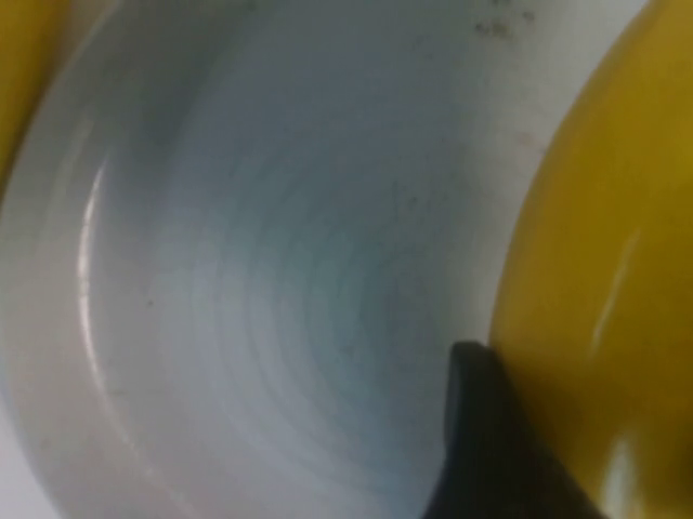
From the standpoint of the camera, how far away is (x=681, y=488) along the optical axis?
109 millimetres

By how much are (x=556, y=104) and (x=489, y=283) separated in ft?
0.160

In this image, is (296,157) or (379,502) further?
(379,502)

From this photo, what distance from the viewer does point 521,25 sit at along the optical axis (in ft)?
0.529

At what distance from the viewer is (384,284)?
17.5 centimetres

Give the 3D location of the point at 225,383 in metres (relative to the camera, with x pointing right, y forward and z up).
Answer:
(-0.032, 0.177, -0.030)

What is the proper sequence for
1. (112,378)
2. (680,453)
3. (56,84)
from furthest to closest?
(112,378), (56,84), (680,453)

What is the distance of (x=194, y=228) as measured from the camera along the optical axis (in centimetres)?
16.5

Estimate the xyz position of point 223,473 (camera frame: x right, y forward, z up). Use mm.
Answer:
(-33, 182, -55)

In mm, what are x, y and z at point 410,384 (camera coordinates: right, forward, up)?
(18, 182, -31)

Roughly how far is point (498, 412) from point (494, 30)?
105 mm

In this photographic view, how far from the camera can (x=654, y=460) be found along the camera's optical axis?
0.109 meters

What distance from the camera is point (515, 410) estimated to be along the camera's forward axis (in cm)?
9.7

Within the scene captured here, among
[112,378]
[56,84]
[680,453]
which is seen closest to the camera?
[680,453]

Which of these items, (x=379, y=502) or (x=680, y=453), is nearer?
(x=680, y=453)

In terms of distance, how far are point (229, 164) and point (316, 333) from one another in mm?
50

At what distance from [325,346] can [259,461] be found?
38 millimetres

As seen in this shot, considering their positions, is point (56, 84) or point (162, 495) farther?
point (162, 495)

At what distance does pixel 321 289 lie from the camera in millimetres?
173

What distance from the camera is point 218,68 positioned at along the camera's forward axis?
0.157 metres

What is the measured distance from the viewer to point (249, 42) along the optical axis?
157 millimetres

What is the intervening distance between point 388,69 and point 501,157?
0.037 metres
